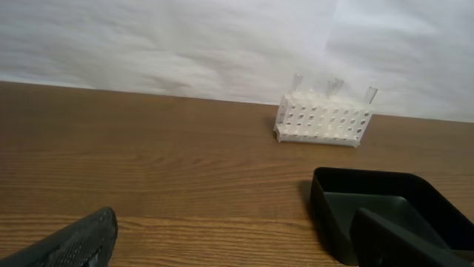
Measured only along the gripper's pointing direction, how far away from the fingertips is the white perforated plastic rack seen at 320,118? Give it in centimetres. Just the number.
37.3
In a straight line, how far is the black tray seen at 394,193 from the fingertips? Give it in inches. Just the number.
15.4
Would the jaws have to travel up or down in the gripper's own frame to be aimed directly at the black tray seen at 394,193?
down
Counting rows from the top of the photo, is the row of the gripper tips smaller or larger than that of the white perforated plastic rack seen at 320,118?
larger
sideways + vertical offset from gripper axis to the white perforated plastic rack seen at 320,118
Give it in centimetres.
right: 16.3 and down: 10.8
